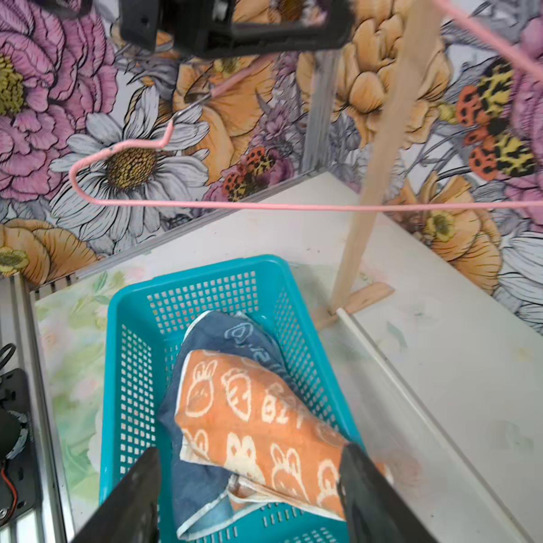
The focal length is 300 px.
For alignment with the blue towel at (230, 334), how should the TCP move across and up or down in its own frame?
You'd move 0.036 metres left and 0.186 metres down.
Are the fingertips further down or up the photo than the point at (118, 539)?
The fingertips are further up in the photo.
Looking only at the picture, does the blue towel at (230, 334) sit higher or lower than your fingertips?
In the picture, the blue towel at (230, 334) appears higher than the fingertips.
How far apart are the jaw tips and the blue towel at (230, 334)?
Something like 0.374 metres.
